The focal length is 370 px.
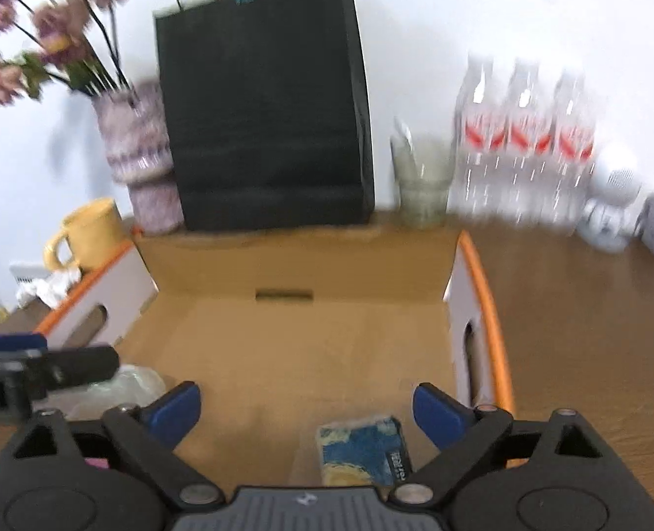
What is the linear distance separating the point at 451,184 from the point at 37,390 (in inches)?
18.80

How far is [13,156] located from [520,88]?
110.9 centimetres

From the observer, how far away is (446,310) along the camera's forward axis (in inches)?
12.54

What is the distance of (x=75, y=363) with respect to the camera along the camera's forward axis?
0.128 meters

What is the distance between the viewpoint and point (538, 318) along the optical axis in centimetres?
30.4

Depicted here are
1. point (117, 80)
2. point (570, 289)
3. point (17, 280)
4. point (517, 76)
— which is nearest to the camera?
point (570, 289)

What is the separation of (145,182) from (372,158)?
1.117 ft

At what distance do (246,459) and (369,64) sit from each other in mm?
477

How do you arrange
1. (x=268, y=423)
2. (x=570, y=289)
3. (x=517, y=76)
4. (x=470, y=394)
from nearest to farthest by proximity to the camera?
(x=470, y=394) → (x=268, y=423) → (x=570, y=289) → (x=517, y=76)

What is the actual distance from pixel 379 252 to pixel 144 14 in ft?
1.797

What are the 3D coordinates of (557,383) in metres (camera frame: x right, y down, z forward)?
(0.185, 0.088, 0.238)

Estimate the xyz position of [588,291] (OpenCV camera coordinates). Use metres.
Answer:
(0.290, 0.021, 0.328)

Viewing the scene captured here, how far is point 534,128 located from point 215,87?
0.392 metres

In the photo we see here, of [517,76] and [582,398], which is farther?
[517,76]

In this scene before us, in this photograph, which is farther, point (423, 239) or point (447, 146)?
point (447, 146)

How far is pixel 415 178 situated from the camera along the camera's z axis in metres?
0.466

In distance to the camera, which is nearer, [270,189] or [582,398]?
[582,398]

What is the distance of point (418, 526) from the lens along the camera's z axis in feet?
0.145

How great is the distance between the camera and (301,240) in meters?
0.323

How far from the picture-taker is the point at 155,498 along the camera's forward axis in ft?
0.154

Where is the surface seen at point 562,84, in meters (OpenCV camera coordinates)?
(0.307, -0.243, 0.360)

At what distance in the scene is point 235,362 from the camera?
29.1 centimetres

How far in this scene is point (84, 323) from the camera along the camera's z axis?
0.279m
